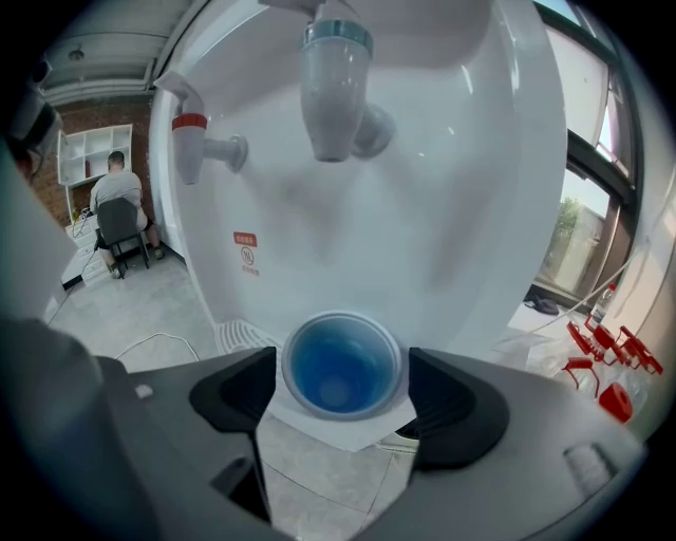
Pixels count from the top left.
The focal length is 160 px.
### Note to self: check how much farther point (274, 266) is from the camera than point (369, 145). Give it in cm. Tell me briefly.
The depth gap between point (369, 145) and the farther point (274, 266) is 6.1 cm.

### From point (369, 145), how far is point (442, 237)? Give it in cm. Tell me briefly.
The Euclidean distance from point (369, 145) to point (442, 237) measures 6.1 cm.

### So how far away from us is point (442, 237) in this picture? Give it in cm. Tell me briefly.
Point (442, 237) appears at a camera distance of 7.3 cm.

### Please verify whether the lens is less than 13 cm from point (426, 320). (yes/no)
yes

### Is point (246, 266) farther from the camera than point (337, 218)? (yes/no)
yes

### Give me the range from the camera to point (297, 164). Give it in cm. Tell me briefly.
The camera is separated from point (297, 164) by 8.8 cm.

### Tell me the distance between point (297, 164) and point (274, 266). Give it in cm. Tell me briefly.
The distance from point (297, 164) to point (274, 266) is 8.1 cm.

